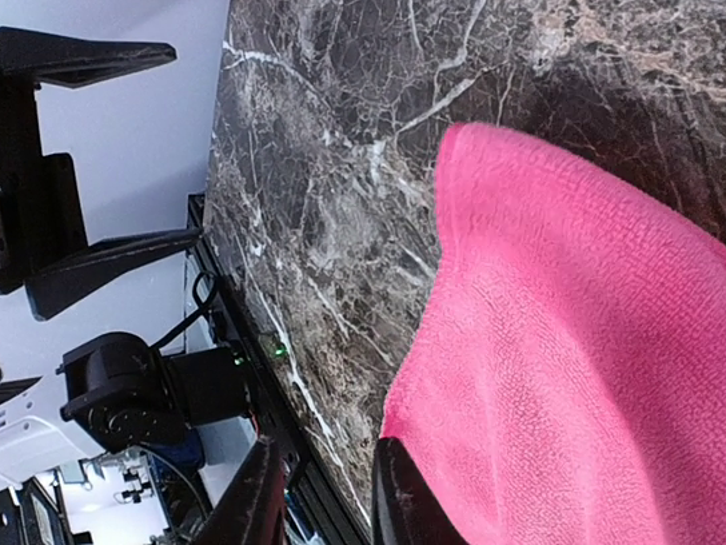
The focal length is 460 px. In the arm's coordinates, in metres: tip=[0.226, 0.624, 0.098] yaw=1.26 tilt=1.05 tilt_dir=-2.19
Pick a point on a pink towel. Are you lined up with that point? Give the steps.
Pink towel: pixel (575, 394)
Where the gripper would land if it went straight down: (506, 377)
Gap right in the picture ≈ 0.025 m
Gap up in the picture ≈ 0.006 m (measured in the arm's xy plane; from this camera angle, the point appears below the landing spot)
Picture right, in the arm's axes = (cos(yaw), sin(yaw)) = (cos(1.26), sin(1.26)) = (0.306, 0.952)
Picture up, in the arm's axes = (-sin(yaw), cos(yaw)) = (-0.952, 0.306)
Move = gap right * picture right + gap up * picture up = 0.025 * (0.306, 0.952) + 0.006 * (-0.952, 0.306) = (0.002, 0.026) m
Goal = tip + move = (0.226, 0.624) + (0.002, 0.026) = (0.228, 0.650) m
Distance to move = sqrt(0.002^2 + 0.026^2) = 0.026 m
Lined up (within 0.02 m)? 0.026 >= 0.02, so no
